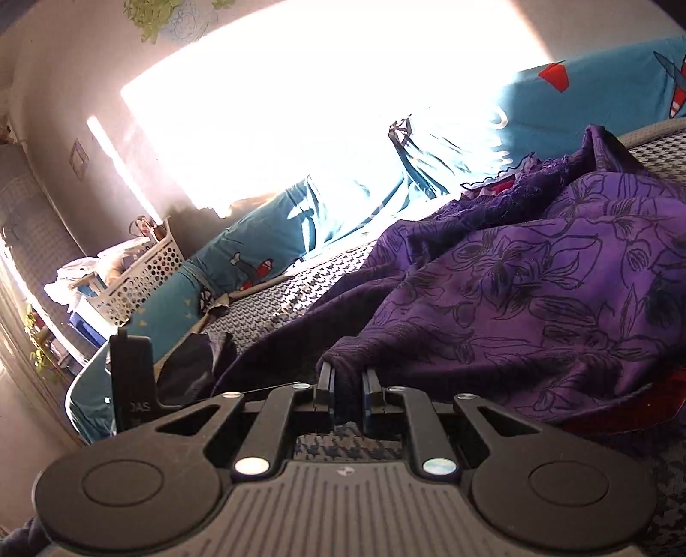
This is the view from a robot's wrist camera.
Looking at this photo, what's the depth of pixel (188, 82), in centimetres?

Roughly 64.8 cm

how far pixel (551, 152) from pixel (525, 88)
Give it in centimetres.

Roughly 12.5 cm

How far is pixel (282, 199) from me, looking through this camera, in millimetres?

Roughly 713 mm

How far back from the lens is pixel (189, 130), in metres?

Roughly 0.742 m

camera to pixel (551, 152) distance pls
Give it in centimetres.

Roughly 42.6 cm

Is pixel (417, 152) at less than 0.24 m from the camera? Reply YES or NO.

NO

